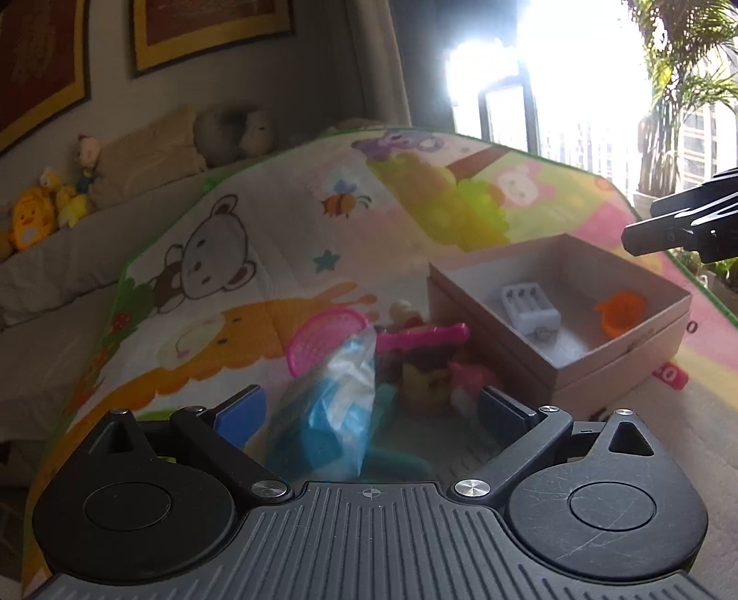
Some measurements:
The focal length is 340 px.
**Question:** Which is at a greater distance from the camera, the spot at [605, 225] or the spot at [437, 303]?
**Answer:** The spot at [605, 225]

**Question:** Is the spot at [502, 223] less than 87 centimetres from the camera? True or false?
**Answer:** True

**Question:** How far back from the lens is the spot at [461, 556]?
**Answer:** 4.2 centimetres

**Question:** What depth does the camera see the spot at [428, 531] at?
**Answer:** 4.9 centimetres

